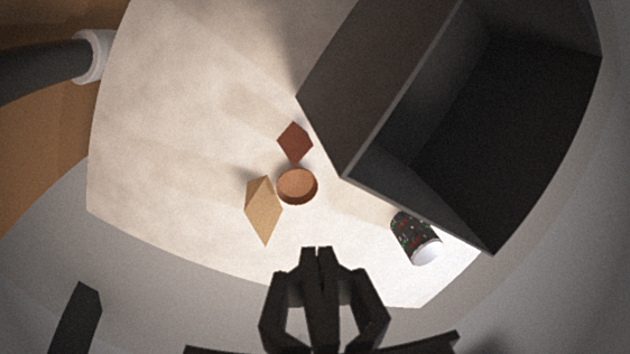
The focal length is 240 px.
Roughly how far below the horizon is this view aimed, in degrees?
59

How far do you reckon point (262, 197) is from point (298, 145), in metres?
0.103

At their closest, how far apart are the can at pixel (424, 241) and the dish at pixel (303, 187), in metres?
0.191

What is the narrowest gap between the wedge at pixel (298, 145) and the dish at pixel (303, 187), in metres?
0.022

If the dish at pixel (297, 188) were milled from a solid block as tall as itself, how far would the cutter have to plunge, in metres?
0.017

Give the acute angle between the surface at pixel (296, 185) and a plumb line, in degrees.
90

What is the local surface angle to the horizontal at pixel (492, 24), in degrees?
89

